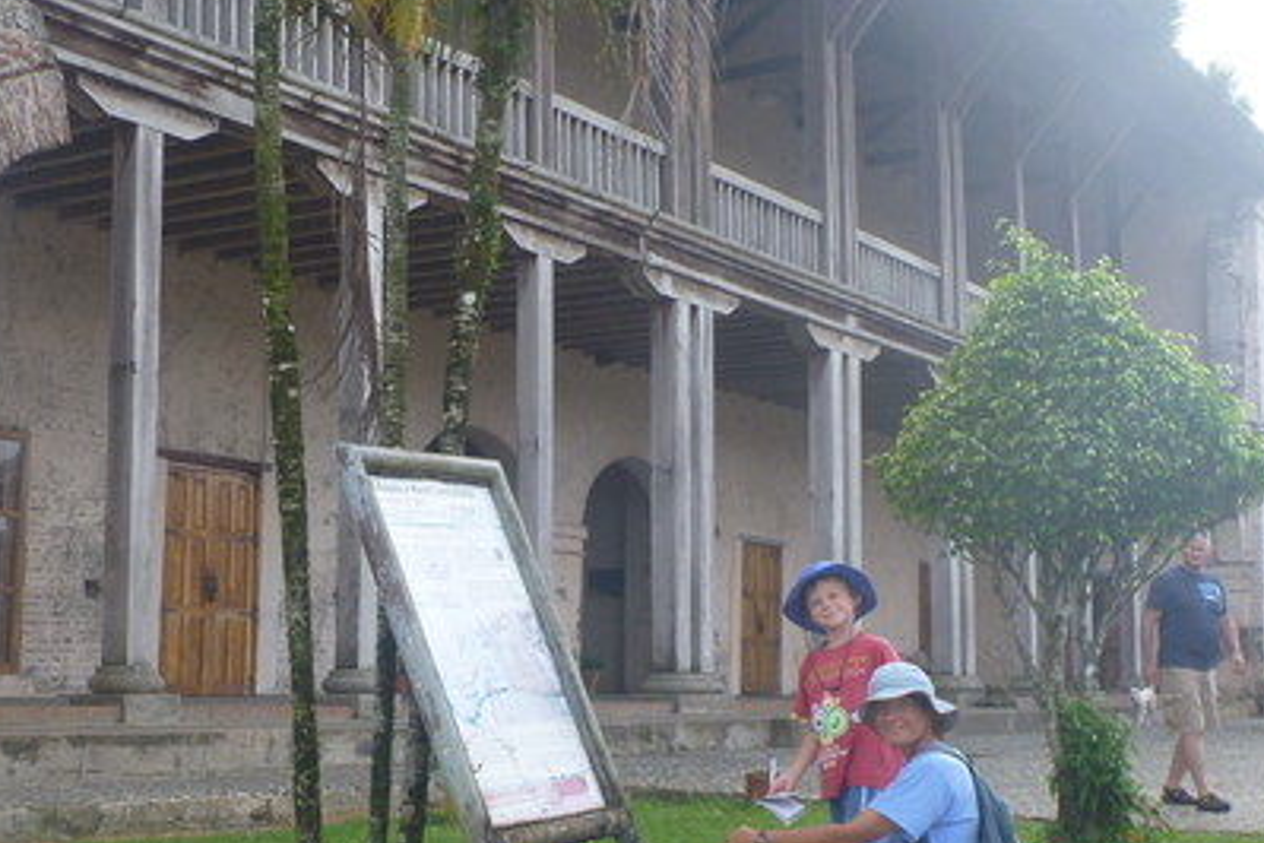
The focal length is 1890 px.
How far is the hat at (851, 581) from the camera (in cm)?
600.0
